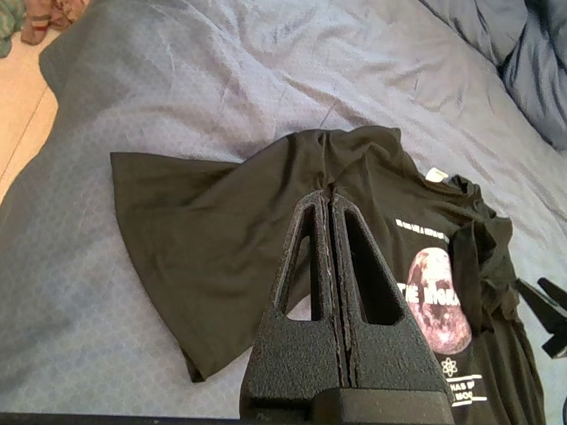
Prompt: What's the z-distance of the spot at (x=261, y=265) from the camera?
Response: ~344 mm

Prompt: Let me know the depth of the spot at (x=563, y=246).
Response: ~843 mm

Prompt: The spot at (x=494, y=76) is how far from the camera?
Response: ~886 mm

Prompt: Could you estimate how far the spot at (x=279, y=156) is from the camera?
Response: ~389 mm

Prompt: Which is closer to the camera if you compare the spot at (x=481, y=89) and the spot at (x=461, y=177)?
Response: the spot at (x=461, y=177)

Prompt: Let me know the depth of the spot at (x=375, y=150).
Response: ~477 mm

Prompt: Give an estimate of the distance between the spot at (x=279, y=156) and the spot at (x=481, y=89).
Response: ~638 mm

